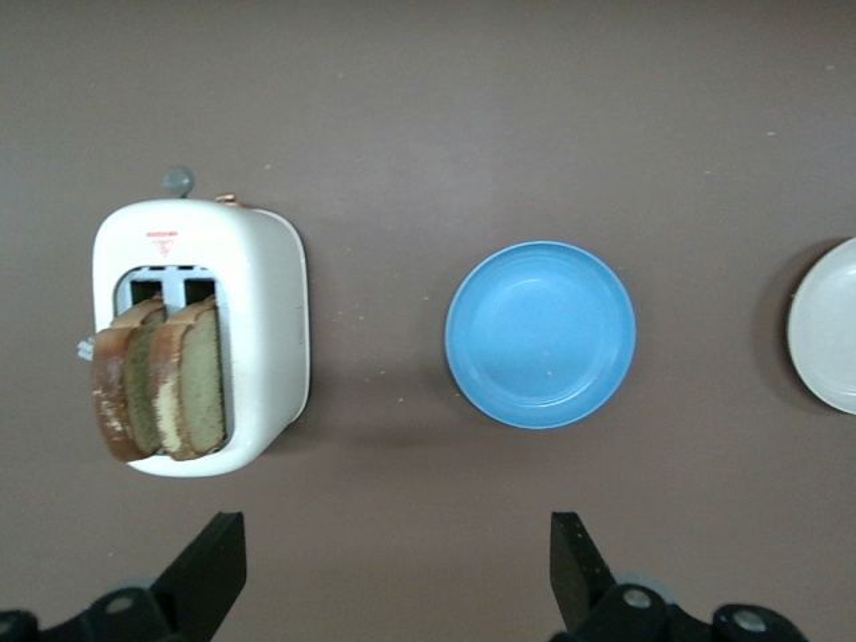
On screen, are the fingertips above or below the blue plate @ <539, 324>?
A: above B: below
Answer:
B
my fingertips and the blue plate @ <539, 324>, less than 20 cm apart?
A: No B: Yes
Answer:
A
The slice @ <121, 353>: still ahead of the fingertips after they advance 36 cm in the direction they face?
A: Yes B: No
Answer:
B
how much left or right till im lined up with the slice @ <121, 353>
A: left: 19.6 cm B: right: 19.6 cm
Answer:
A
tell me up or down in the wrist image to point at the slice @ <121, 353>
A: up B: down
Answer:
A
